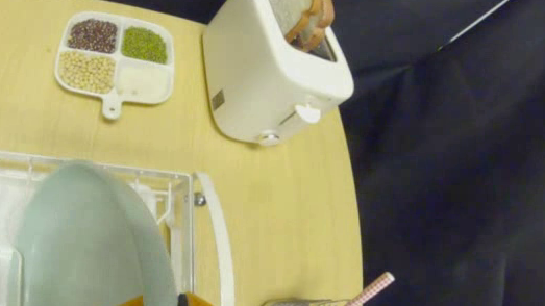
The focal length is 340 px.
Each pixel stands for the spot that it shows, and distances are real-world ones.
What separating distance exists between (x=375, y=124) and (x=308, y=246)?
0.608 meters

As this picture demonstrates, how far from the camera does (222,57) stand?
0.432 m

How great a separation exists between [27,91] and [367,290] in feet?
1.564

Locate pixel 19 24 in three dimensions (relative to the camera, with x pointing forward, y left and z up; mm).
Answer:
(350, 345, 229)

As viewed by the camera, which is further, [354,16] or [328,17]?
[354,16]

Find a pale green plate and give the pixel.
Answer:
[81, 259]

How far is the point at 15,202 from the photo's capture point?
26.5 cm

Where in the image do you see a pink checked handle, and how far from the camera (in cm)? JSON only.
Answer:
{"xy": [361, 298], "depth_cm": 32.3}

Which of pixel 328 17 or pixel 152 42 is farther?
pixel 152 42

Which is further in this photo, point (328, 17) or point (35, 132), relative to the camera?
point (328, 17)

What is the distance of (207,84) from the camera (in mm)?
501

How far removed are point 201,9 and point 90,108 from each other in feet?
1.235

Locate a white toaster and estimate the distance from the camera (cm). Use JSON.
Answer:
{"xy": [269, 67], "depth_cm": 35.7}

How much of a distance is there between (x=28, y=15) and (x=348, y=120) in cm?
92.7

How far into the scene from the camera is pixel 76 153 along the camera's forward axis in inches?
13.10

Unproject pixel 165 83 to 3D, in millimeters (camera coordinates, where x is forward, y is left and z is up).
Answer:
(440, 144, 112)

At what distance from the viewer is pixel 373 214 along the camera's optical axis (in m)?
0.911

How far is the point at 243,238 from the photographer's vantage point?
16.74 inches

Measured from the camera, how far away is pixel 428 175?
0.807 m

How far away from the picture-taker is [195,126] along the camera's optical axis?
0.453 m
